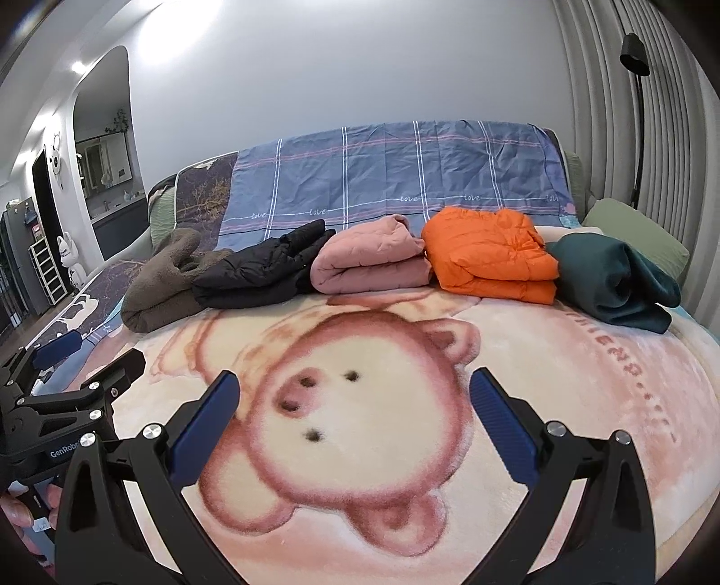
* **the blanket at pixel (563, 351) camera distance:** 28.5 cm
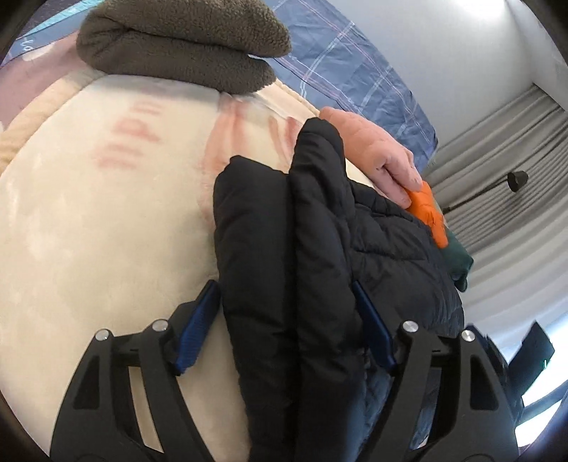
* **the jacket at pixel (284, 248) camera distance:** 9.6 cm
